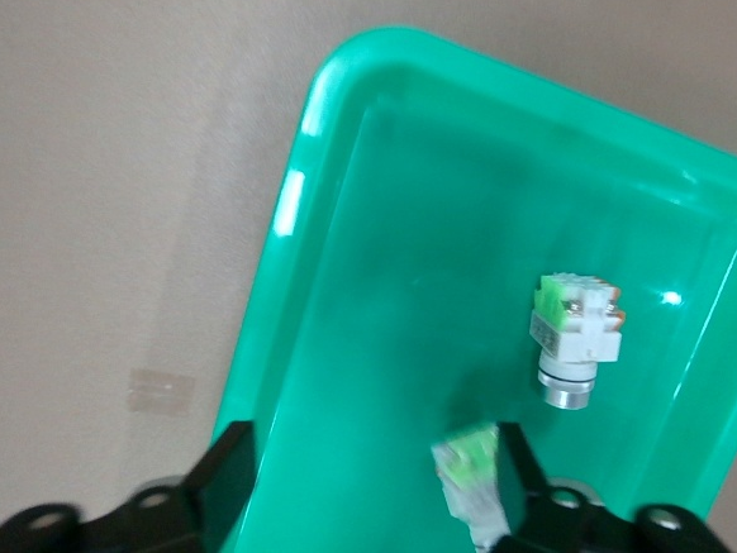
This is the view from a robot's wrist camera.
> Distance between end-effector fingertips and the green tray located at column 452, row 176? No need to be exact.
That's about 13 cm.
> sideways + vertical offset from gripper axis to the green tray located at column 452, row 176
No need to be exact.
You'd move 3 cm right and 9 cm up.
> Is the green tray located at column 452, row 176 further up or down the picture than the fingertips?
The green tray located at column 452, row 176 is further up in the picture.
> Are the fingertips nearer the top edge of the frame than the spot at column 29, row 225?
No.
